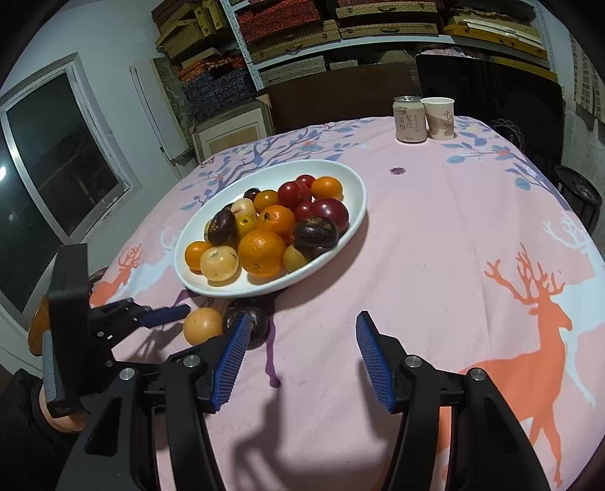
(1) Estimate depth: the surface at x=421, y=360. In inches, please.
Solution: That's 2.9 inches.
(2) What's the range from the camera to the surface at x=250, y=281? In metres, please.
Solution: Depth: 0.237 metres.
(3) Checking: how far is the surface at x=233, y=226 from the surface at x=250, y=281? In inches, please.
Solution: Looks like 2.4 inches.
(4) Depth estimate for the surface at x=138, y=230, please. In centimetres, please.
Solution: 45.0 centimetres or so.
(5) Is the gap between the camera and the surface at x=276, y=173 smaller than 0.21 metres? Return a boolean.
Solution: false
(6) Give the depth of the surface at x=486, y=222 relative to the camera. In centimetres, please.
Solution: 20.2 centimetres from the camera.
